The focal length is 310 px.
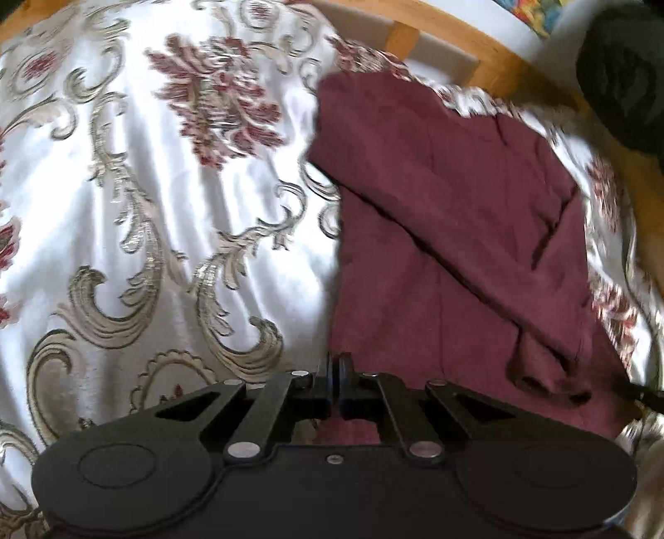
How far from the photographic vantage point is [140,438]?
5.5cm

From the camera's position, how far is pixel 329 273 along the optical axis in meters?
0.241

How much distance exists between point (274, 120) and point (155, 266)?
206 mm

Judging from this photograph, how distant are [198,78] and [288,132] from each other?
11.2cm

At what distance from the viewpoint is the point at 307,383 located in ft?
0.348

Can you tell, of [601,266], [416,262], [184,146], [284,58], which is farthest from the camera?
[601,266]

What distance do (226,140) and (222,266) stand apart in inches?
4.91

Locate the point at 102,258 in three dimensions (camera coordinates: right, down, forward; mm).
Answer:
(-139, -17, 146)

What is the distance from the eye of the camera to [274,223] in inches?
9.52

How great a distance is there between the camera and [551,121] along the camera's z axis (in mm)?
432

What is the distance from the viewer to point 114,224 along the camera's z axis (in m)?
0.154

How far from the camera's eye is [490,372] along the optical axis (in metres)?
0.225

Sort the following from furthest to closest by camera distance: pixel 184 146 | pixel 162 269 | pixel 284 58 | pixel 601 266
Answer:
pixel 601 266
pixel 284 58
pixel 184 146
pixel 162 269

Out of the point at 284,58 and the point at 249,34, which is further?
the point at 284,58

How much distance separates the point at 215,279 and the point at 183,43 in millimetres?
242

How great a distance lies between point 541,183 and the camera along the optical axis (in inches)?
15.07

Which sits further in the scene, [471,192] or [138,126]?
[471,192]

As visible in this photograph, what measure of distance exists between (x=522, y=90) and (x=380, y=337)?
25.03 inches

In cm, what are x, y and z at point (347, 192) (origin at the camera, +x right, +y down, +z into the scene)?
(1.0, -8.7, 27.6)

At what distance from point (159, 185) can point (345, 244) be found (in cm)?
15.2

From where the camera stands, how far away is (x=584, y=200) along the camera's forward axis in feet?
1.280

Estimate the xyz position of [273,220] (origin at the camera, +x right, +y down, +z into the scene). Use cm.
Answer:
(-5.0, -5.3, 24.3)

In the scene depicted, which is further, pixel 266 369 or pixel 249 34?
pixel 249 34
